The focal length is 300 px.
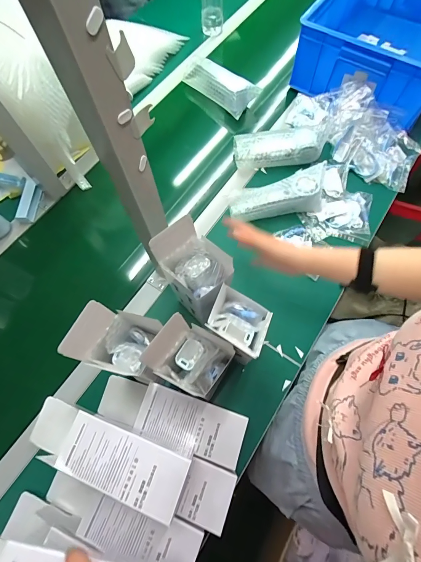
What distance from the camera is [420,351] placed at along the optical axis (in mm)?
230

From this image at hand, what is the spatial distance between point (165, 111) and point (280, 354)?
2.693 feet

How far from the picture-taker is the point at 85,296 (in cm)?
105.9

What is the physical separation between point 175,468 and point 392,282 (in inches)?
14.47

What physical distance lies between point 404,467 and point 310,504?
271 mm

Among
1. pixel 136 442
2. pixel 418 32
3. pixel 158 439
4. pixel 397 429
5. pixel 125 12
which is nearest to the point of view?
pixel 397 429

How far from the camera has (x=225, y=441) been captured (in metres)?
0.466

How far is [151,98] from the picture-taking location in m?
0.905

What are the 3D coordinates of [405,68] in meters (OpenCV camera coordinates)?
(0.404, -0.442, 0.612)

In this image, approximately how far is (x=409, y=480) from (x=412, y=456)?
1.4 cm

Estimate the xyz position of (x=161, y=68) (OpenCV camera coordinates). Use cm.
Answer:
(-14.1, -60.5, 83.4)

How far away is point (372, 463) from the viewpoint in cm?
22.3

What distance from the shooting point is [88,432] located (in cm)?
40.5

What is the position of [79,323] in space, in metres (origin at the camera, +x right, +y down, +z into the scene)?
(-0.155, 0.049, 0.361)

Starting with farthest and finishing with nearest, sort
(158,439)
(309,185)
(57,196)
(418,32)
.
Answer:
(418,32) > (57,196) > (309,185) > (158,439)

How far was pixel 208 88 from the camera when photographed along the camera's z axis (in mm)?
776

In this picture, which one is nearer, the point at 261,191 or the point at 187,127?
the point at 261,191

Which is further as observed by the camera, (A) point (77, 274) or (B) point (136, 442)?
(A) point (77, 274)

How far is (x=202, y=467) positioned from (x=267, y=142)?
2.109 ft

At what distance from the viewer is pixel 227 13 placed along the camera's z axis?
131.5 cm

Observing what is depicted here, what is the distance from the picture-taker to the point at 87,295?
105.9cm

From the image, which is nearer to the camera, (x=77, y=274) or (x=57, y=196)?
(x=57, y=196)

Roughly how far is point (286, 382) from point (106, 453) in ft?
1.035
